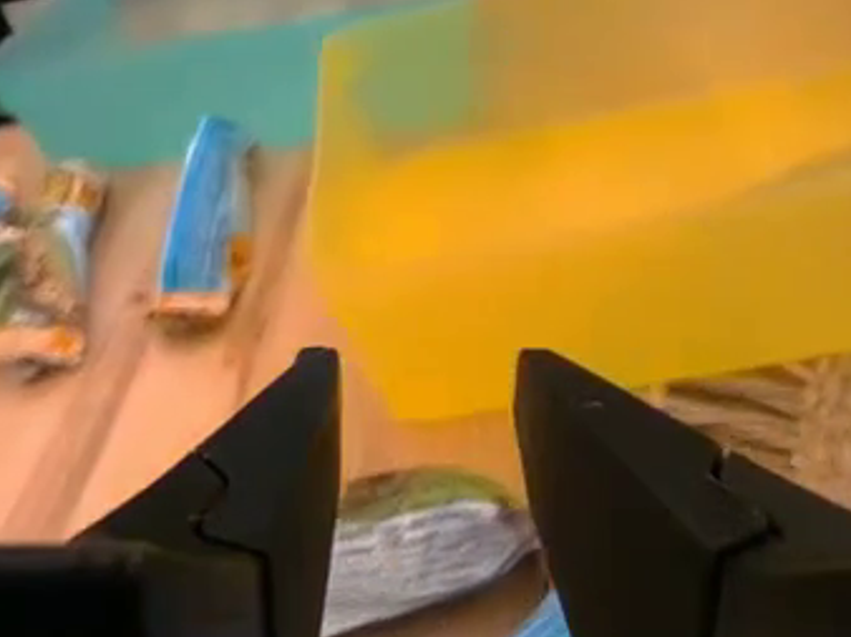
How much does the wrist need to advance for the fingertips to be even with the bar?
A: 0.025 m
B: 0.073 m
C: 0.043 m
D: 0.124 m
B
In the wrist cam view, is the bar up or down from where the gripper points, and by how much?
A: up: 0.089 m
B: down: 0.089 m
B
